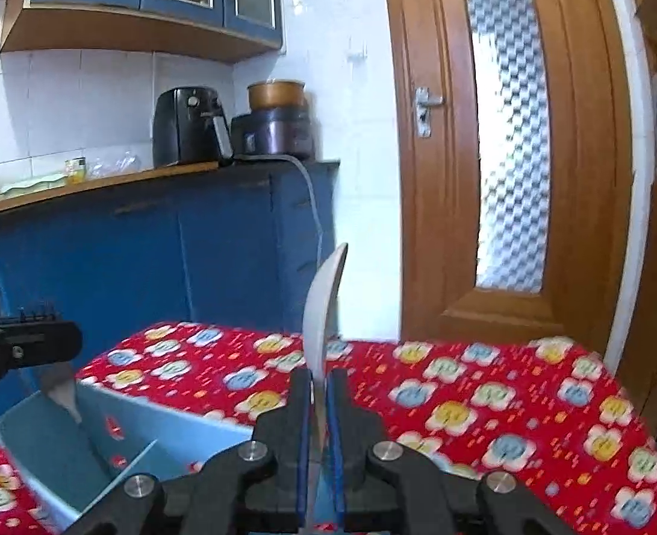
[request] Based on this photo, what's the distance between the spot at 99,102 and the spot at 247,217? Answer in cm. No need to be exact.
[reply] 71 cm.
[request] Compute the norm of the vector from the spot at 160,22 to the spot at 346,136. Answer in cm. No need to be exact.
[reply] 83 cm.
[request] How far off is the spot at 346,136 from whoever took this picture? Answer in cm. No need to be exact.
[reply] 140 cm.
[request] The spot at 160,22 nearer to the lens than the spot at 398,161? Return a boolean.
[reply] True
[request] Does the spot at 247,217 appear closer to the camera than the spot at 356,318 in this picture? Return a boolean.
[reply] True
